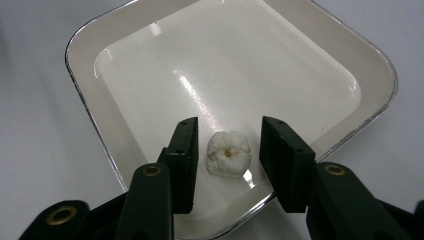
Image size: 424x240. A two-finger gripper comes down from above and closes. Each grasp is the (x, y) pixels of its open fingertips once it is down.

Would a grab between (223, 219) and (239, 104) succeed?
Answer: No

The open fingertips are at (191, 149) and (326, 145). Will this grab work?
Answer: No

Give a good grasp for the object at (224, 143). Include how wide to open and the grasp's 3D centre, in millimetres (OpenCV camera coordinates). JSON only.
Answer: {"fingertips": [[187, 154], [273, 156]], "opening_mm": 44, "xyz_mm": [9, 18, 111]}

